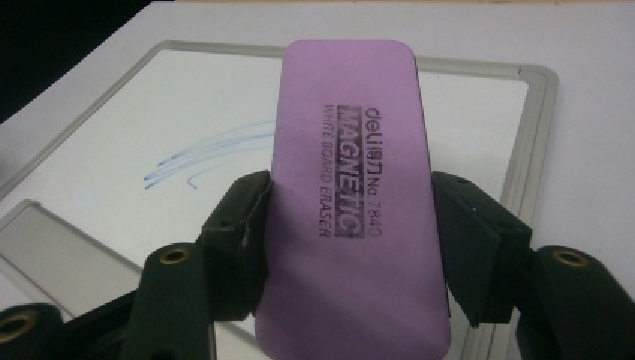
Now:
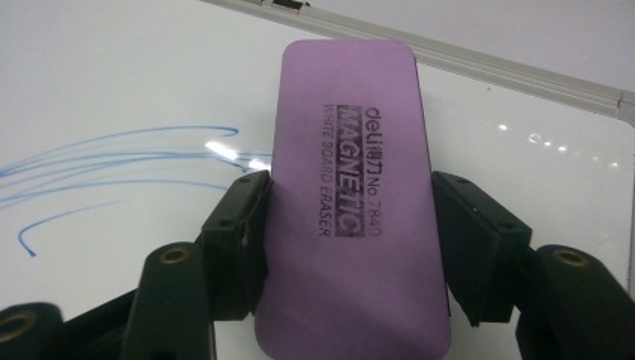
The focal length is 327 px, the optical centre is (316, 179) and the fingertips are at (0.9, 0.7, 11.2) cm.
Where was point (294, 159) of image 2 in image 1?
[324, 111]
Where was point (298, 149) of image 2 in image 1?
[319, 102]
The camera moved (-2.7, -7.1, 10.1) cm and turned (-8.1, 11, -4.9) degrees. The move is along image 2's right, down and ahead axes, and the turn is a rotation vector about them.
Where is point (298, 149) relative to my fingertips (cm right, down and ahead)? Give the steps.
In image 1: (319, 102)
Lens distortion: small
With the camera's turn undone = (319, 102) rotated by (8.1, -11, 4.9) degrees = (263, 47)
Disparity in y = 47 − 149 = -102 px
Pixels from centre = 47 − 179 = -132 px
Depth = (focal length × move down − pixels from centre × move ahead) / disparity = (327 × (-7.1) − (-132) × 10.1) / (-102) = (-2321.7 − (-1333.2)) / (-102) = -988.5 / (-102) = 9.7 cm
Right of the camera = (x − centre x) × depth / focal length = (298 − 316) × 9.7 / 327 = -0.5 cm
Down from the camera = (y − centre y) × depth / focal length = (149 − 179) × 9.7 / 327 = -0.9 cm
From the fingertips = (right, down, depth) − fingertips = (-0.5, -0.9, 9.7) − (0.9, 0.7, 11.2) = (-1.4, -1.6, -1.5) cm
Between the fingers? no
